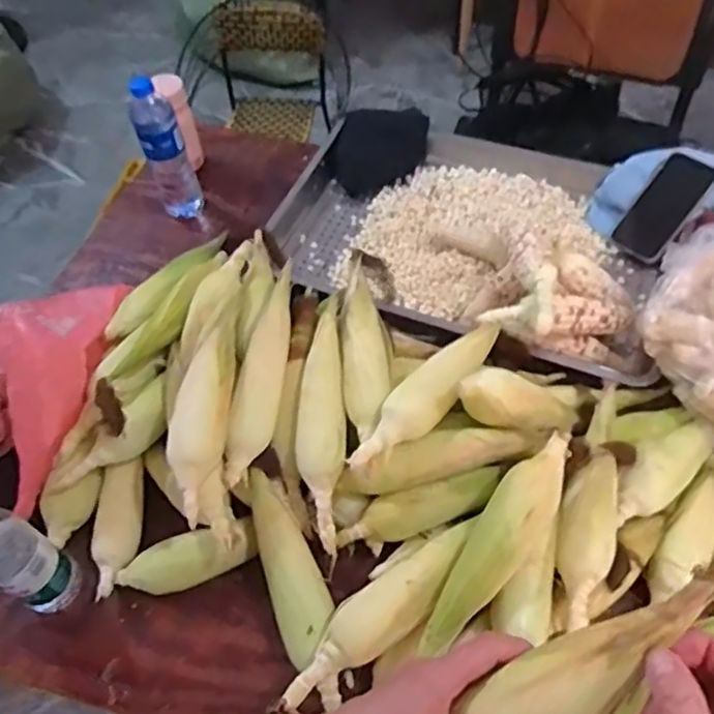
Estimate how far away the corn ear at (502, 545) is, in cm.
64.9
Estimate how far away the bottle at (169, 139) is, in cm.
101.3
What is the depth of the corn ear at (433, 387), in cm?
73.0
